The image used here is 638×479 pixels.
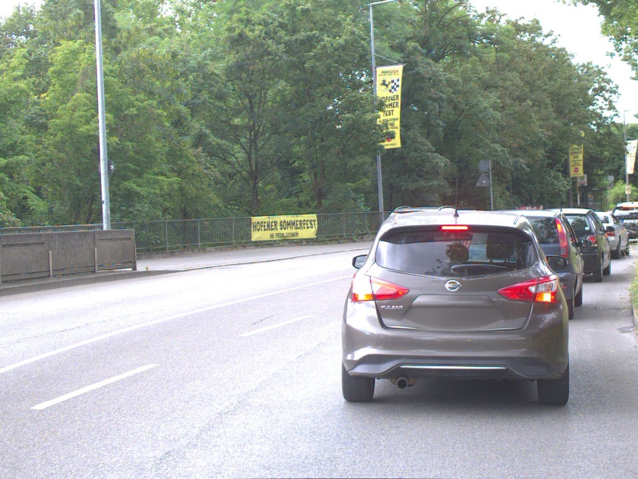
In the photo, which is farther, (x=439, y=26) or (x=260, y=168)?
(x=439, y=26)

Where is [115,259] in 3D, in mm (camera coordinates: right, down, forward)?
(-4378, 418, 29379)

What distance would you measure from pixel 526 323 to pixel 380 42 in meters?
53.9

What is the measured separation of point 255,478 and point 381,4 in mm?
58053

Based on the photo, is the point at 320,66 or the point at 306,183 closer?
the point at 320,66

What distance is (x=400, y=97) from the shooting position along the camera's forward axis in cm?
6005

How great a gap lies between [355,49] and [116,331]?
40100mm

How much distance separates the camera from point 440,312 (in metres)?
10.1

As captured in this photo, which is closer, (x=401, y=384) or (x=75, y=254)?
(x=401, y=384)

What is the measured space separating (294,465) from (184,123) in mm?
46304

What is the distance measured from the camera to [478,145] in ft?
231

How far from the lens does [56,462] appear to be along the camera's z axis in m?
8.34

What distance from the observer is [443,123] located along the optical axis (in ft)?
223

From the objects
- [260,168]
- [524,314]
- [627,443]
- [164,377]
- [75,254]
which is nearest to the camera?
[627,443]

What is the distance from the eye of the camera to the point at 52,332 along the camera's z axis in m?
17.0

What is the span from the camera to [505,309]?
10.0m

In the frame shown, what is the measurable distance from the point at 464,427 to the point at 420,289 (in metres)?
1.09

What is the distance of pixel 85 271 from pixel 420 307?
18.8 meters

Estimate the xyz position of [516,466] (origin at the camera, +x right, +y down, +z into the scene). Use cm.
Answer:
(120, 137, 831)

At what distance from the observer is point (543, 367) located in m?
10.0

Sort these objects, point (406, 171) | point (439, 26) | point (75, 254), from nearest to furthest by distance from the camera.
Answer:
point (75, 254)
point (406, 171)
point (439, 26)

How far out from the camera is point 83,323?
18.3 m

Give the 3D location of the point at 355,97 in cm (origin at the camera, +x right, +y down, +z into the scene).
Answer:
(156, -594, 5778)
